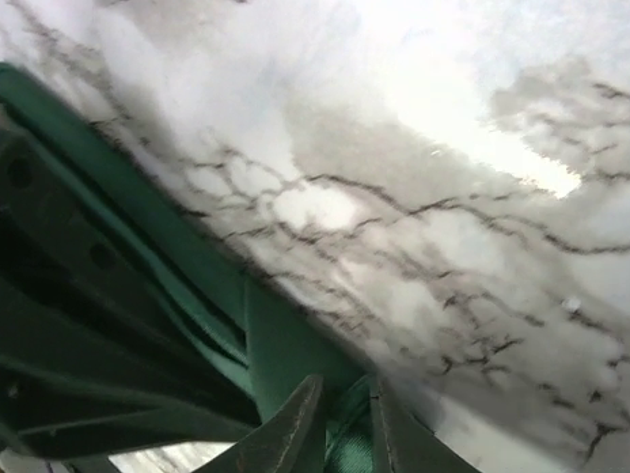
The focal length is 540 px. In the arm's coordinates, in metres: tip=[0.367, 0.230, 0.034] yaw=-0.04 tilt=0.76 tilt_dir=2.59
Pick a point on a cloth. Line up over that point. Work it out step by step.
Cloth: pixel (261, 343)
Spot straight below the gripper: (383, 362)
Error right in the image ≈ -0.033 m
Error up in the image ≈ 0.003 m
Image right, in the arm's axes = (cos(yaw), sin(yaw)) = (cos(-0.04), sin(-0.04)) = (0.999, -0.040)
Image up, in the arm's axes = (-sin(yaw), cos(yaw)) = (0.040, 0.999)
Move = error right * image right + error up * image up = -0.033 * (0.999, -0.040) + 0.003 * (0.040, 0.999) = (-0.033, 0.004) m
Goal = tip + move = (0.367, 0.230) + (-0.033, 0.004) = (0.334, 0.234) m
Distance to move = sqrt((-0.033)^2 + 0.004^2) = 0.033 m
Lined up already (within 0.02 m)? 0.033 >= 0.02, so no
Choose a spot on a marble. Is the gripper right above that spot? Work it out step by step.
Marble: pixel (526, 192)
Spot straight below the gripper: (383, 362)
Error right in the image ≈ 0.038 m
Error up in the image ≈ 0.059 m
Image right, in the arm's axes = (cos(yaw), sin(yaw)) = (cos(-0.04), sin(-0.04)) = (0.999, -0.040)
Image up, in the arm's axes = (-sin(yaw), cos(yaw)) = (0.040, 0.999)
Move = error right * image right + error up * image up = 0.038 * (0.999, -0.040) + 0.059 * (0.040, 0.999) = (0.040, 0.057) m
Goal = tip + move = (0.367, 0.230) + (0.040, 0.057) = (0.407, 0.287) m
Distance to move = sqrt(0.040^2 + 0.057^2) = 0.070 m
Lined up (within 0.02 m)? 0.070 >= 0.02, so no
